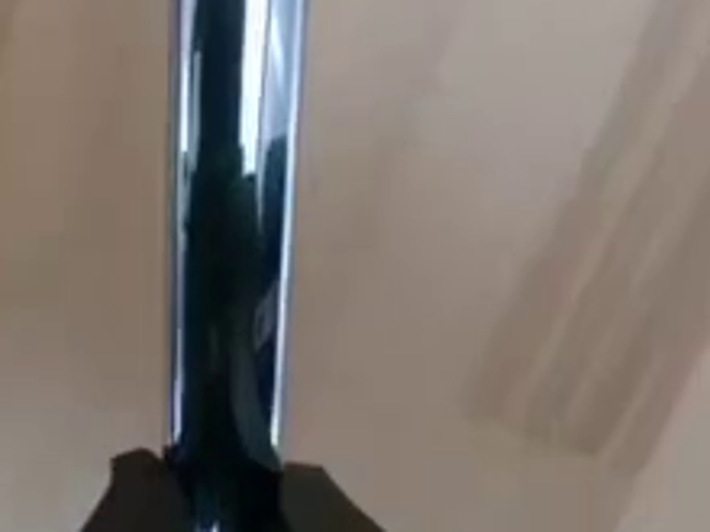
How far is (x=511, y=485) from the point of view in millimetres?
137

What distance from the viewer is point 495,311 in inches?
5.16

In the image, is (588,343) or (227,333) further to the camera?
(588,343)

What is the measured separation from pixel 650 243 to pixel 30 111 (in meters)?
0.075

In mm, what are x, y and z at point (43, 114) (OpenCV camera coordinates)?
(-34, -17, 111)

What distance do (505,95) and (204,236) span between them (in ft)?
0.135

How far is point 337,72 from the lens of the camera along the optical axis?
11.9 cm

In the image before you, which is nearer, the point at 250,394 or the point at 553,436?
the point at 250,394

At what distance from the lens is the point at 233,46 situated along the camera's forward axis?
4.10 inches

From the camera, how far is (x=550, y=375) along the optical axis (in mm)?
135

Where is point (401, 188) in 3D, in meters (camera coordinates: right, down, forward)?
(0.005, -0.009, 0.124)

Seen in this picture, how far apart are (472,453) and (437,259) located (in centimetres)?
2.5

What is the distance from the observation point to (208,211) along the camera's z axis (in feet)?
0.342

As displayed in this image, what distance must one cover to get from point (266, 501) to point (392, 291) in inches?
1.54

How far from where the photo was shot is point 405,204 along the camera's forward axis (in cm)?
12.5

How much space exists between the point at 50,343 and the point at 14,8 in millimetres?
38

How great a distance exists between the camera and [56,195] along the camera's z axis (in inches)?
4.45

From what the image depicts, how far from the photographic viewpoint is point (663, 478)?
14.3 cm

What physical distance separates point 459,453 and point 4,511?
0.056m

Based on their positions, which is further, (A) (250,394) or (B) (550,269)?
(B) (550,269)

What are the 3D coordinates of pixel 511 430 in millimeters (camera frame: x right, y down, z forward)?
(18, 20, 135)
